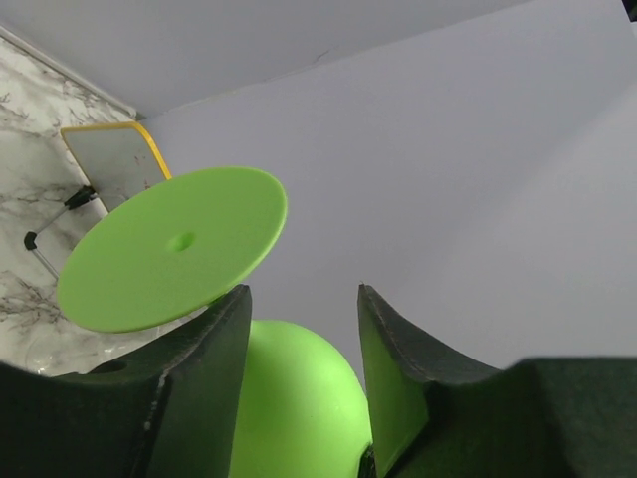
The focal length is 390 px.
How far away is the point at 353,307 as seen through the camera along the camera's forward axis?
2.383 feet

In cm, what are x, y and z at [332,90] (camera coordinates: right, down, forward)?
(2.2, -30.5, 77.3)

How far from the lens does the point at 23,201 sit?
1.684ft

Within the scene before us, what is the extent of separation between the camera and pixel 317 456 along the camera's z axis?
0.162 metres

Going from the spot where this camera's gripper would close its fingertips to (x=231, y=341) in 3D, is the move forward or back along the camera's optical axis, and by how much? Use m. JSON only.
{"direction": "back", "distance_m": 0.034}

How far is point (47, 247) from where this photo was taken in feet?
1.751

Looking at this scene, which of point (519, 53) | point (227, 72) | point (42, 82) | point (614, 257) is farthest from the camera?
point (227, 72)

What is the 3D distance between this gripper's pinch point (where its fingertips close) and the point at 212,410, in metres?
0.061

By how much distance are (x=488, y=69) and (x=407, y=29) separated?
16.5cm

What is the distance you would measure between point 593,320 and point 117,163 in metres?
0.747

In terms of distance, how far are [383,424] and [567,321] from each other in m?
0.678

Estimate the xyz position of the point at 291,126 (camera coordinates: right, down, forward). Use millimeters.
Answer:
(-62, -236, 788)

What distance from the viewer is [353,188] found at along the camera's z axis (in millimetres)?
746

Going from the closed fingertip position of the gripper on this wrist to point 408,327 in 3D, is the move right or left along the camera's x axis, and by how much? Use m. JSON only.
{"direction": "right", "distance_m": 0.029}

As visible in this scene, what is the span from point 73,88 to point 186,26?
0.223 meters

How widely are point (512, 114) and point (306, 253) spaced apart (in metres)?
0.449

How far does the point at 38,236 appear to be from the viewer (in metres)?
0.524

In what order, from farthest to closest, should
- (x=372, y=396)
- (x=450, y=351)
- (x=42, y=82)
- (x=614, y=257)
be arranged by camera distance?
(x=614, y=257) > (x=42, y=82) > (x=372, y=396) > (x=450, y=351)

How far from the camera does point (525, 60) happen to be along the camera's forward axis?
0.687 metres

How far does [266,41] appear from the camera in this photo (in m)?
0.687

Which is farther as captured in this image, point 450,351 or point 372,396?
point 372,396

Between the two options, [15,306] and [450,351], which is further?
[15,306]

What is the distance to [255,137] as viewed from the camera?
31.68 inches

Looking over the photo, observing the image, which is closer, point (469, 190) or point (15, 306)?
point (15, 306)

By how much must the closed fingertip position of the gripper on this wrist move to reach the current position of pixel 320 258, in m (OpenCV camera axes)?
(0.005, 0.009, 0.601)

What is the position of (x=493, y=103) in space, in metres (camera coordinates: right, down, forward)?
(0.307, -0.252, 0.694)

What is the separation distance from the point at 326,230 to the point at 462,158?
0.916ft
